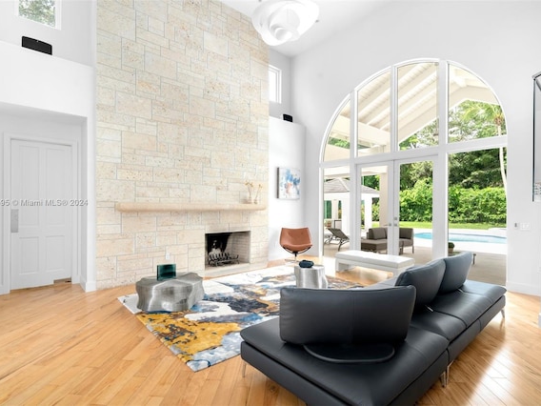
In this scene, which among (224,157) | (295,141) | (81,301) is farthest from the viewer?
(295,141)

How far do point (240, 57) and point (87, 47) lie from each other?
9.00ft

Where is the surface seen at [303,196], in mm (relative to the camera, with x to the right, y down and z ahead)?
(831, -159, 7742)

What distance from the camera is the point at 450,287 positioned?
2978mm

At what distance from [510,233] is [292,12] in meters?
4.43

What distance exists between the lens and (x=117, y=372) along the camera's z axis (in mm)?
2362

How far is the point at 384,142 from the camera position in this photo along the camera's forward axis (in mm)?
6351

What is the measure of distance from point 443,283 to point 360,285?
197 centimetres

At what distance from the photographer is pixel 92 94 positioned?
4570 millimetres

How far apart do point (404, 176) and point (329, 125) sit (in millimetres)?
2186

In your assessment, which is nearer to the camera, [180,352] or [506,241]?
[180,352]

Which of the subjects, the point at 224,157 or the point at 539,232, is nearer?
the point at 539,232

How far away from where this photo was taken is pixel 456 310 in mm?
2555

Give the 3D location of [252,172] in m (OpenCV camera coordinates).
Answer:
(-0.37, -0.63, 6.46)

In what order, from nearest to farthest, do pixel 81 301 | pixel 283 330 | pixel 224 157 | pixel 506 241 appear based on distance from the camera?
pixel 283 330 < pixel 81 301 < pixel 506 241 < pixel 224 157

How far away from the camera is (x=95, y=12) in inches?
180

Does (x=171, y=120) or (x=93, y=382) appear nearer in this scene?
(x=93, y=382)

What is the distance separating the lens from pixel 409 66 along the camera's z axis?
236 inches

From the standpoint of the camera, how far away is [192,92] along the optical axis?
558 cm

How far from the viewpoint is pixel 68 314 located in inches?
141

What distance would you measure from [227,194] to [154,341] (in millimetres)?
3484

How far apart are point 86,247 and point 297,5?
14.5ft

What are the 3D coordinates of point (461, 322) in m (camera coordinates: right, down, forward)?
(1.48, 0.92, 2.37)
